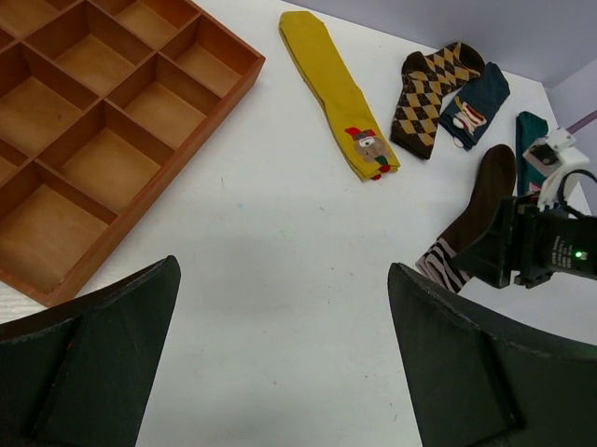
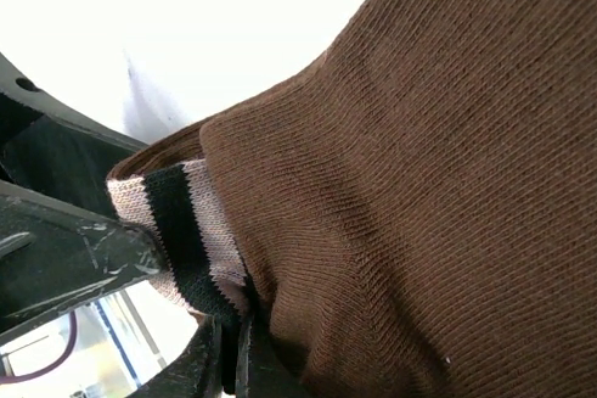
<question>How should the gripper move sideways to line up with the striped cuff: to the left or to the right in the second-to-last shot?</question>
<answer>Right.</answer>
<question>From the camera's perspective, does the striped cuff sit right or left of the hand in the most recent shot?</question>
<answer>Left.</answer>
